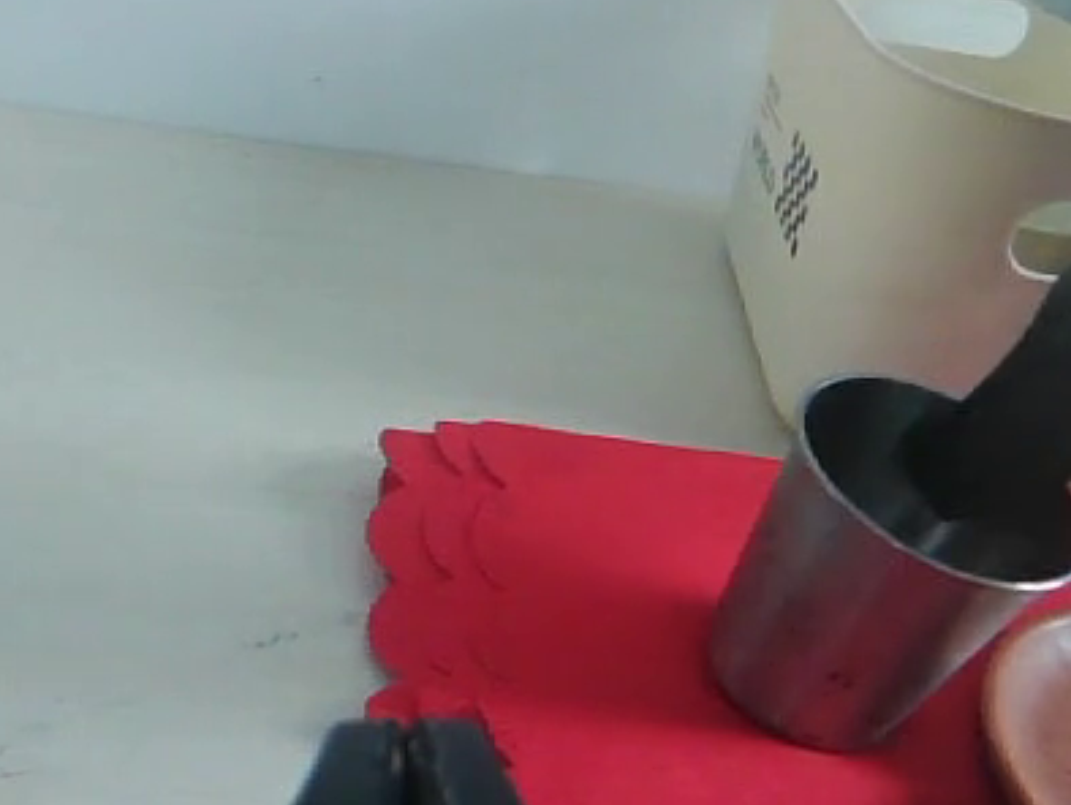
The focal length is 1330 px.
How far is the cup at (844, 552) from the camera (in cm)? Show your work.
Physical size ~ 6.0 cm
Opposite edges: (770, 495), (974, 653)
Size in the image = sqrt((974 - 770)**2 + (653 - 495)**2) = 258 px
Depth = focal length * physical size / size in the image = 1330 * 6.0 / 258 = 30.9 cm
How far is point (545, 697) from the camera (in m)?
0.35
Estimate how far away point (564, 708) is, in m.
0.34
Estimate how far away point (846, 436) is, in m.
0.35
